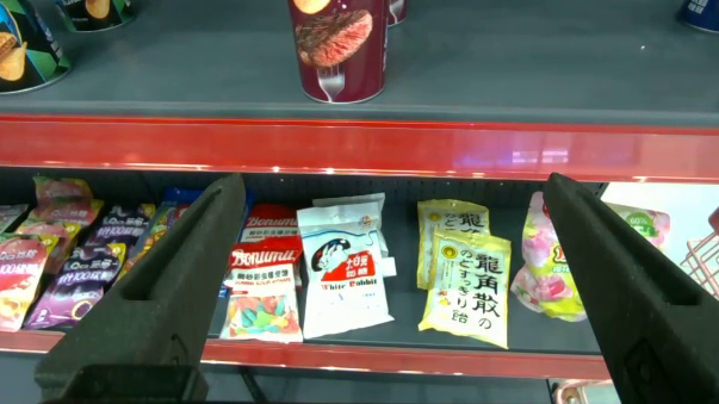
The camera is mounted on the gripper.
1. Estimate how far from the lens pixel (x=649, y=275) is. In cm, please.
8 cm
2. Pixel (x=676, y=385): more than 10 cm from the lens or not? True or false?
false
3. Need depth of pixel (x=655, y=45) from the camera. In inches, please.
13 in
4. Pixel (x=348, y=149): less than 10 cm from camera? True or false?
false
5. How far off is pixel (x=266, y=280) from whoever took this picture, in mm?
623 mm
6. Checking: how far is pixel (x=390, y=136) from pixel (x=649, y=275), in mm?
202 mm
